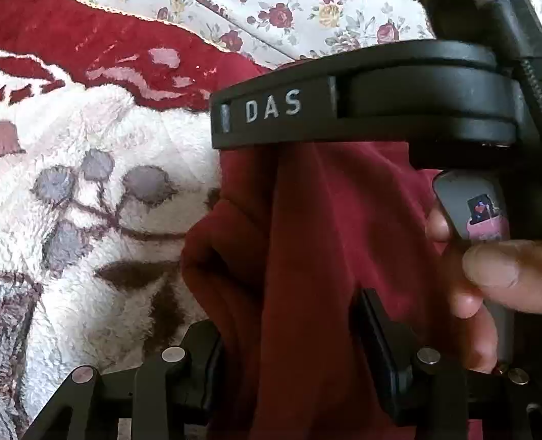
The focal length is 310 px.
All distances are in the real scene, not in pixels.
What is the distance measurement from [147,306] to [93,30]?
25.7cm

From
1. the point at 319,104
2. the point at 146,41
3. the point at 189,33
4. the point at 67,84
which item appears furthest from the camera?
the point at 189,33

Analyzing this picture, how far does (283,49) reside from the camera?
274 millimetres

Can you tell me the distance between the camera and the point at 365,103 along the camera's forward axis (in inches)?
2.18

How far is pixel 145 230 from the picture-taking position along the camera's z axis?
0.443 ft

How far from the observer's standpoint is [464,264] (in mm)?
77

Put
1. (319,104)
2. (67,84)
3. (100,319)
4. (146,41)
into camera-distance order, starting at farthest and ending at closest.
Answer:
1. (146,41)
2. (67,84)
3. (100,319)
4. (319,104)

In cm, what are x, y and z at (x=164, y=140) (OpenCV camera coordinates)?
(-6.2, -4.6, 17.0)

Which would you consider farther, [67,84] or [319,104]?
[67,84]

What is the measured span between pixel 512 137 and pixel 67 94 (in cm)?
23.5

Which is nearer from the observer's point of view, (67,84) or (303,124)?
(303,124)

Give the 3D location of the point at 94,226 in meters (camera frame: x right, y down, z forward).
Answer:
(-0.081, 0.003, 0.127)

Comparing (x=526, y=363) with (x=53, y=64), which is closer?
(x=526, y=363)

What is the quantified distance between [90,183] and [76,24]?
0.673 feet

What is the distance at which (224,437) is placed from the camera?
0.08 metres

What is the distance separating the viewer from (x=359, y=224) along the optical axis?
0.13m

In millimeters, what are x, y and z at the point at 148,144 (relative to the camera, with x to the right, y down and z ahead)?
(-69, -42, 163)

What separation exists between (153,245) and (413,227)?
0.12 meters

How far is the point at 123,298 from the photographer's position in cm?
11.6

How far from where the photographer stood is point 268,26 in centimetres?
26.1

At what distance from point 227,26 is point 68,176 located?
8.61 inches

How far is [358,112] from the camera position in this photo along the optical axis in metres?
0.06

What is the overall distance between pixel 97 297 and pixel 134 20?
263mm
